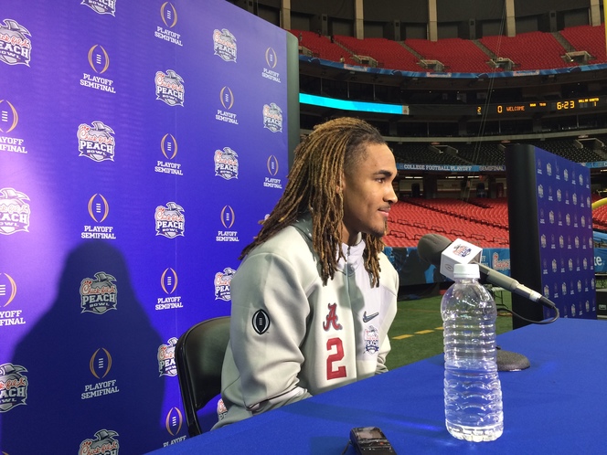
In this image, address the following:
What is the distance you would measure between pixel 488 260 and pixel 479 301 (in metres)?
10.2

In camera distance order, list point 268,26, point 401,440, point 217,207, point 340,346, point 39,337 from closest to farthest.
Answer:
point 401,440, point 340,346, point 39,337, point 217,207, point 268,26

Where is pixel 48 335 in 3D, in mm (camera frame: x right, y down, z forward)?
(-1171, 498, 2166)

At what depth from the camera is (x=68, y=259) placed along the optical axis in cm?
226

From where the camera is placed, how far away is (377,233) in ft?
4.76

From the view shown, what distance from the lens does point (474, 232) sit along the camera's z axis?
16.8m

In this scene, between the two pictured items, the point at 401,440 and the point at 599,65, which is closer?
the point at 401,440

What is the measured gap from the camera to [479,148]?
23.2 metres

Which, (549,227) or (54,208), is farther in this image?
(549,227)

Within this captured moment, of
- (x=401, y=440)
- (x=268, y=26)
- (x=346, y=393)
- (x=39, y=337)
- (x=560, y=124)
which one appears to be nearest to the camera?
(x=401, y=440)

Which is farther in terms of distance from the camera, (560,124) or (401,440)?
(560,124)

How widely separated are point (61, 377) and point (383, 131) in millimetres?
22127

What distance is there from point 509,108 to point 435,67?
4005mm

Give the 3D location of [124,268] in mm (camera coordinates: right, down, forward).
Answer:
(-950, 216, 2502)

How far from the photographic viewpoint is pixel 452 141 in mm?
22922

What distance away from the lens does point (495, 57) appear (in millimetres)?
22797

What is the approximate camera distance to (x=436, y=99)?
2334 centimetres

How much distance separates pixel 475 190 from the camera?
24.3 meters

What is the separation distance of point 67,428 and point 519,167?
3.40m

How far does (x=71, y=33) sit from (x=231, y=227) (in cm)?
145

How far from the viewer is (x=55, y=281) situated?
2201 mm

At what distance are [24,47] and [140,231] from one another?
1032 millimetres

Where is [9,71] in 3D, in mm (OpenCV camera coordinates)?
(-1329, -705, 2129)
